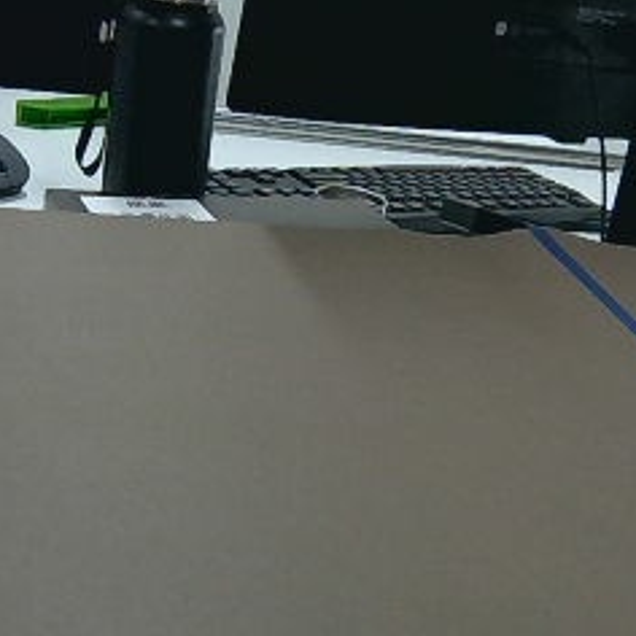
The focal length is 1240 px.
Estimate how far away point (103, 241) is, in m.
0.618
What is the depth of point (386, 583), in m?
0.385
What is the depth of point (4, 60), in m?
1.234
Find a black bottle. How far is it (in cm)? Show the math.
Pixel: (171, 22)
Opposite edges: (113, 62), (218, 72)
Size in pixels = √((218 − 113)² + (72 − 62)²) = 105 px
Actual size ≈ 6.7 cm
Depth = focal length × actual size / size in pixels = 1240 × 6.7 / 105 = 79.1 cm
